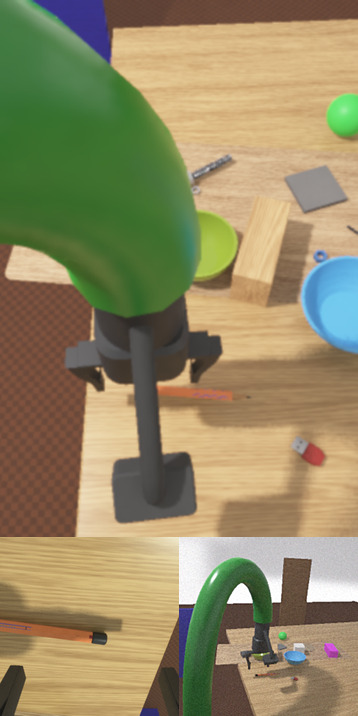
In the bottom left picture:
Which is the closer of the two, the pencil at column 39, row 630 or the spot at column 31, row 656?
I'd say the pencil at column 39, row 630.
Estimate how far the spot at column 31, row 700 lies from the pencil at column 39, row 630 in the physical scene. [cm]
roughly 9.1 centimeters
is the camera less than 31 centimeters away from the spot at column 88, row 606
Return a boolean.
true
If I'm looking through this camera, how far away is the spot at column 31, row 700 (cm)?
Estimated at 20.1 centimeters.
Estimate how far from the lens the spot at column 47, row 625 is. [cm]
Somewhere near 15.1 centimeters.
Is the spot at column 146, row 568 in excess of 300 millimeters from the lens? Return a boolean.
false
